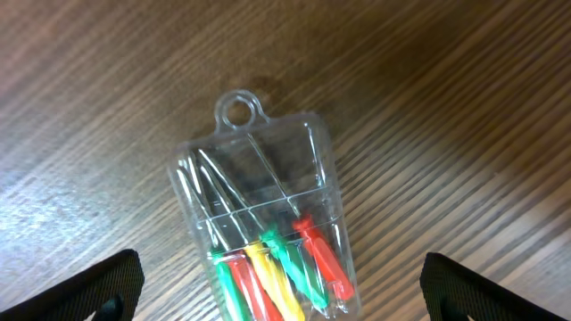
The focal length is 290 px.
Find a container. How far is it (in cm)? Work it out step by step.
Position in the image: (254, 176)
Edges: (188, 224), (340, 196)
Apparent span = √((340 - 188)² + (224 - 196)²) = 155 px
Real span ≈ 8.1 cm
Depth = focal length · real span / apparent span = 290 · 8.1 / 155 = 15.2 cm
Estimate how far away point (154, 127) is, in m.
0.14
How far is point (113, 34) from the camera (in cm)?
12.4
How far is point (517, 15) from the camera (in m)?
0.14
